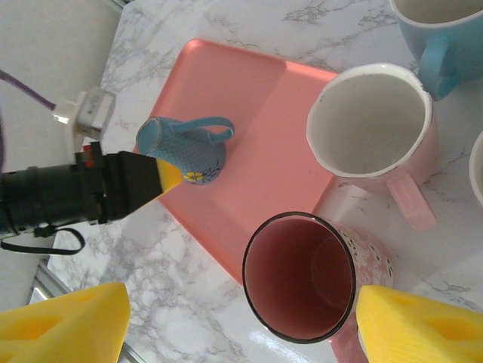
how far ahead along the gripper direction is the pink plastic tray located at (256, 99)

about 35.6 cm

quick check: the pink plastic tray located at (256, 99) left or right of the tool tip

right

